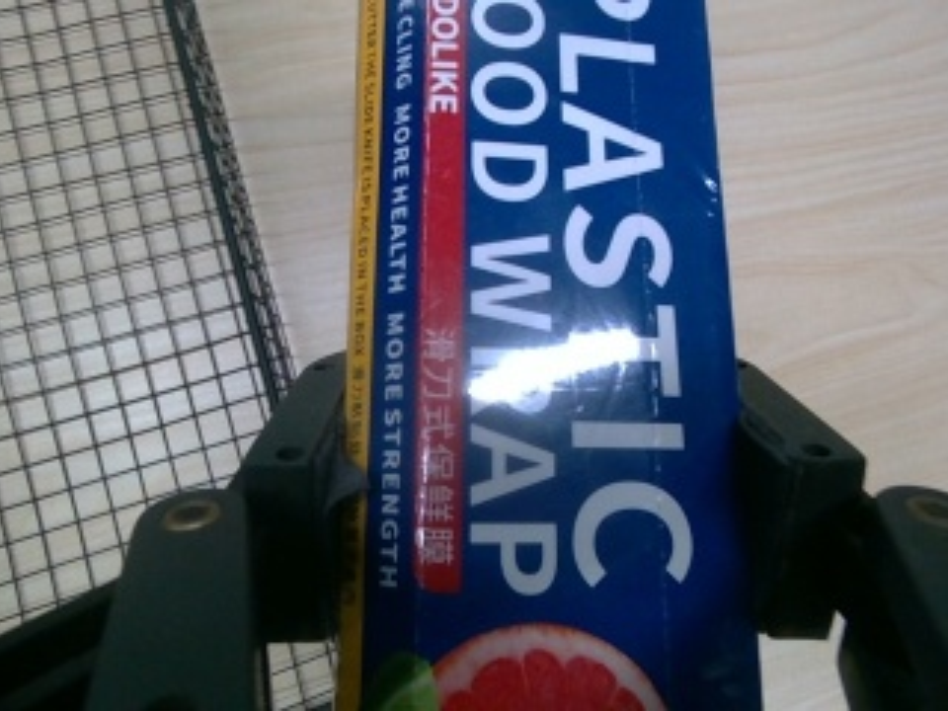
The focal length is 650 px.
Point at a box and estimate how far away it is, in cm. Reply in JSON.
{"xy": [546, 588], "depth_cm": 7.5}
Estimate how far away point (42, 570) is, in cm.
24.1
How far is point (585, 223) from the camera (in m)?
0.087
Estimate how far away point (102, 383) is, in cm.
24.9
